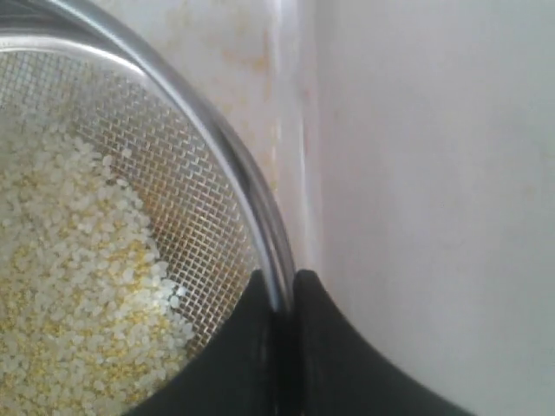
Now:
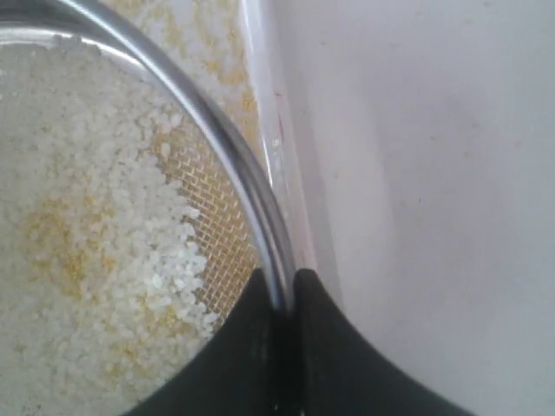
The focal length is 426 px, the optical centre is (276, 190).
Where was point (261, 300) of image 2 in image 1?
on the gripper
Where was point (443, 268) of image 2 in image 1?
[470, 326]
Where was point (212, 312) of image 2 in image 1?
hidden
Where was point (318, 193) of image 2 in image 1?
[330, 230]
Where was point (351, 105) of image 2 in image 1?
[374, 132]
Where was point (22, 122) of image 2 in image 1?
out of view
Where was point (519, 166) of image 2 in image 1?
out of view
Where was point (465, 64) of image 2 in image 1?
[513, 94]
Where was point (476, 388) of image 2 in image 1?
out of view
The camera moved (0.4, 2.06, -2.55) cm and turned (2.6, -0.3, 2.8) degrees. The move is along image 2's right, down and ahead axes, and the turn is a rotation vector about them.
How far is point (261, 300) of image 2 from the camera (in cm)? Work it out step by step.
Same point in image 1: it moves with the camera, so can't triangulate
Estimated depth ≈ 9.8 cm
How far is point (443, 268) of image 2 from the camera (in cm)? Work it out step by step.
Same point in image 1: (470, 326)
Lens distortion: small
With the camera's turn undone = (470, 326) rotated by (-2.6, 0.3, -2.8) degrees = (483, 338)
Disparity in y = 338 - 268 = 70 px
Pixels from centre = 338 - 190 = 148 px
Depth = (focal length * move down - pixels from centre * move ahead) / disparity = (426 * 2.06 - 148 * (-2.55)) / 70 = (877.56 - (-377.4)) / 70 = 1254.96 / 70 = 17.9 cm
